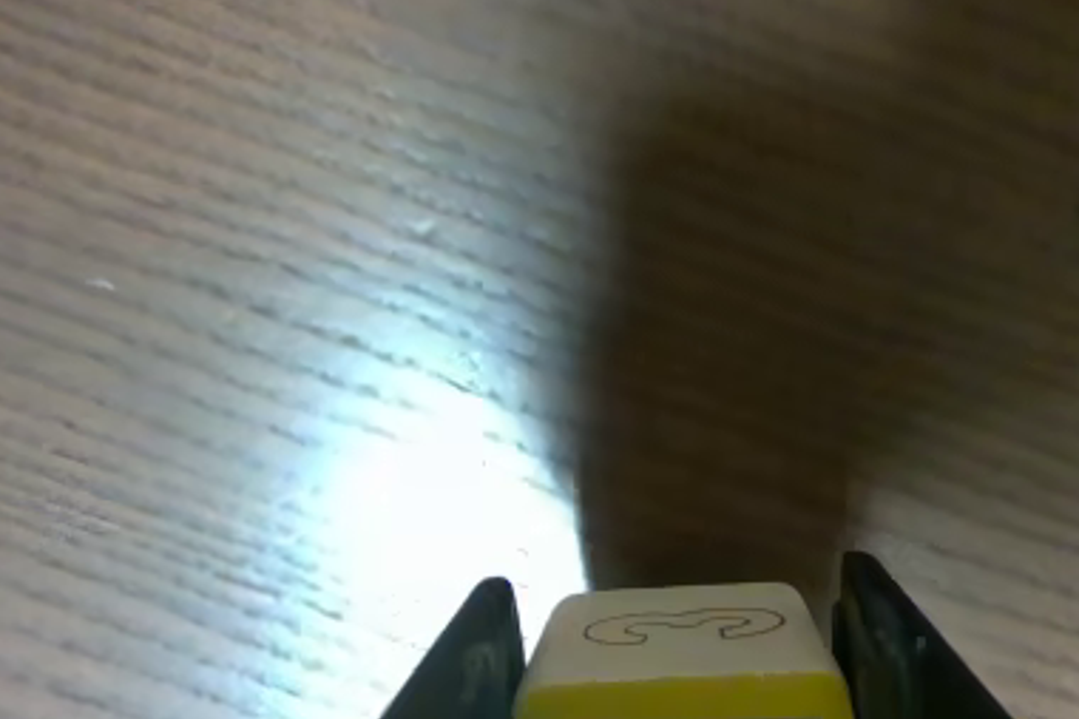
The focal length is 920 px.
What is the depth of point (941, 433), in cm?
11.2
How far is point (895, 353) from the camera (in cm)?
11.0
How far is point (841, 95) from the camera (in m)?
0.104
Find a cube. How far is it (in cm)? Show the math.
Position in the image: (680, 711)
Edges: (515, 706), (847, 706)
Apparent size = 847 - 515 = 332 px
True size ≈ 2.8 cm
Depth = focal length * true size / apparent size = 920 * 2.8 / 332 = 7.8 cm
